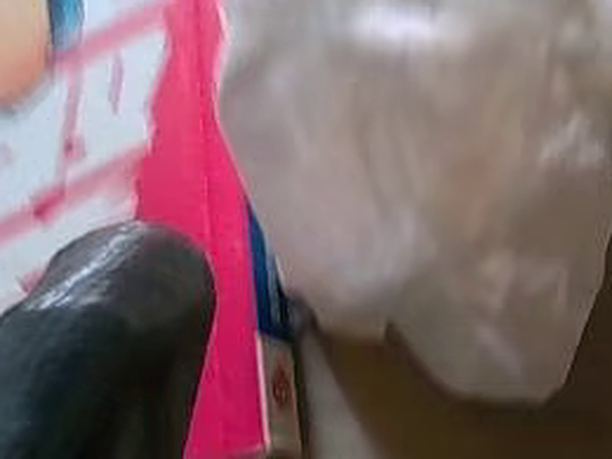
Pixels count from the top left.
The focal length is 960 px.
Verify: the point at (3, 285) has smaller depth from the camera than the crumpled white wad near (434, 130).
nope
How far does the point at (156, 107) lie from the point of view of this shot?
16.0 centimetres
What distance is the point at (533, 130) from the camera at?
12.5 centimetres
